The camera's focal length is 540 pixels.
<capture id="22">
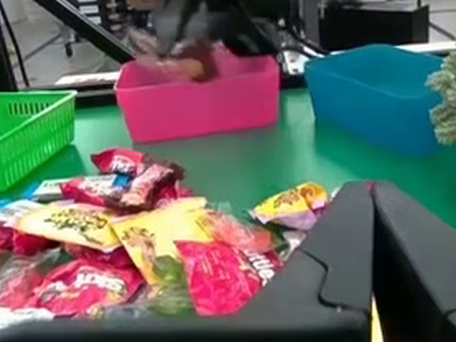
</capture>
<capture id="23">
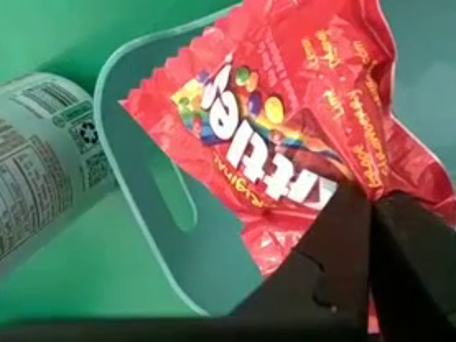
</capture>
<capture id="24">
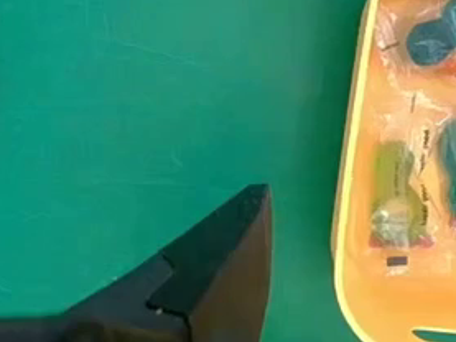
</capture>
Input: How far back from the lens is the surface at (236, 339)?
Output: 81 mm
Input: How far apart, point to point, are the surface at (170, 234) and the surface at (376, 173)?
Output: 90 mm
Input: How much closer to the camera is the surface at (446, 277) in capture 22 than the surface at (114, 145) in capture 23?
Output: 111 mm
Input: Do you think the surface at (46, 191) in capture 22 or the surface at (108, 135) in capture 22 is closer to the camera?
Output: The surface at (46, 191) in capture 22
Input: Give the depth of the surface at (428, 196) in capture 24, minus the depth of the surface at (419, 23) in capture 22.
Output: -2326 mm
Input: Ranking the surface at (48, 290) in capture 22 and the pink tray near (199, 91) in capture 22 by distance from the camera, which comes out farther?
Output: The pink tray near (199, 91) in capture 22
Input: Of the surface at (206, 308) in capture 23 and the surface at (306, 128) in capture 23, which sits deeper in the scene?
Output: The surface at (206, 308) in capture 23
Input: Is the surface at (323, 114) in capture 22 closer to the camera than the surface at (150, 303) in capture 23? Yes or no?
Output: No
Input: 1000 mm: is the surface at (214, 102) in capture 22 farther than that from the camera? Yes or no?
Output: No
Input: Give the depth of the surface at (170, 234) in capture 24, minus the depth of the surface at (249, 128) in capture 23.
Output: 121 mm
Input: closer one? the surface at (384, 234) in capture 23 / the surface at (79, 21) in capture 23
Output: The surface at (384, 234) in capture 23
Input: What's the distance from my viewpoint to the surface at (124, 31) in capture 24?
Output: 228 mm
